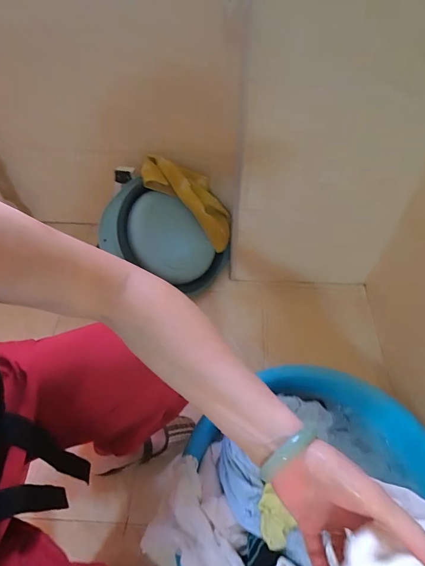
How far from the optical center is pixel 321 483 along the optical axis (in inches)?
10.75

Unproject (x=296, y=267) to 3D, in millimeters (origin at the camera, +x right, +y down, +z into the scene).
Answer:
(237, -43, 980)

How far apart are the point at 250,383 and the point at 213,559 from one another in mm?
371

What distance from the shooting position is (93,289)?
1.009 feet

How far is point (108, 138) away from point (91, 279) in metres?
0.723

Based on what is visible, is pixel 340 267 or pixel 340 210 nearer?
pixel 340 210

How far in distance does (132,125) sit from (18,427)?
2.467ft

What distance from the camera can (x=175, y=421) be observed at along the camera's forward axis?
0.801 m

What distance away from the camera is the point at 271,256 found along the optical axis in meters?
0.983

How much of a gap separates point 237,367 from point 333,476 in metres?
0.114

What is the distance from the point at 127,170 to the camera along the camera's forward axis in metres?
0.947

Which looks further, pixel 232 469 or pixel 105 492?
pixel 105 492

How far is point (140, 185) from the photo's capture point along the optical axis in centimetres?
96.6

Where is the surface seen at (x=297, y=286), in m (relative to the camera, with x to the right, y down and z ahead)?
(0.256, 0.010, 1.035)

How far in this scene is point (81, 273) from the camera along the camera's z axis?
0.980ft

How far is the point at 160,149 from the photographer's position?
0.917m

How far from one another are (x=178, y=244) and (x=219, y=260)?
132mm

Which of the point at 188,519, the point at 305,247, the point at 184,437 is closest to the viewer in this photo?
the point at 188,519

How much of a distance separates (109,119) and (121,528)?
923 millimetres

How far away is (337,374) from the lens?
71.8cm

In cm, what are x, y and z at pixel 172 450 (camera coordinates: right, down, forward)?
(-9.0, 37.4, 76.9)

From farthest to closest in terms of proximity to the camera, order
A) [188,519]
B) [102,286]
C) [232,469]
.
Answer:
1. [232,469]
2. [188,519]
3. [102,286]

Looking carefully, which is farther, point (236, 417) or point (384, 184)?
point (384, 184)
